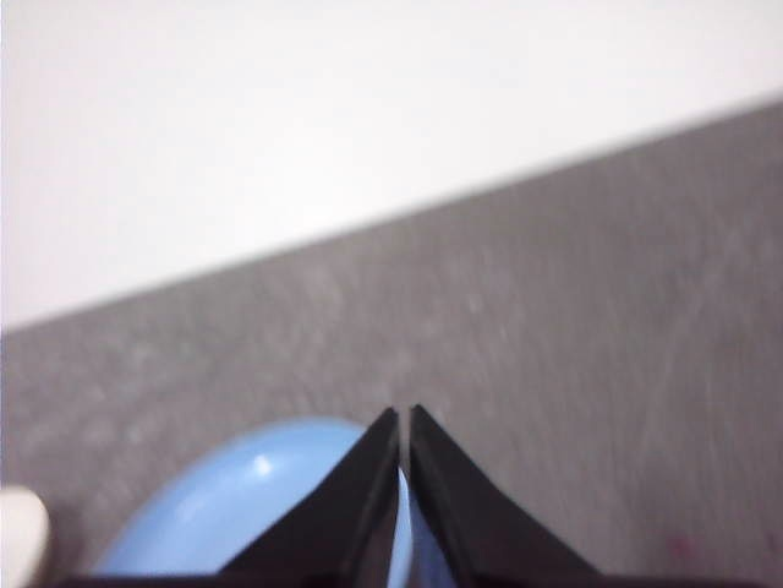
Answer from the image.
Prompt: What's the distance from the claw tips to the white plate at column 18, row 533?
Response: 42.4 centimeters

Prompt: Which horizontal and vertical shift centers the end effector on the blue plate at column 246, row 507?
Response: 10.1 centimeters to the left, 18.9 centimeters down

Prompt: With 10 centimeters more along my pointing direction, would I still be short of the blue plate at column 246, row 507?
Response: Yes

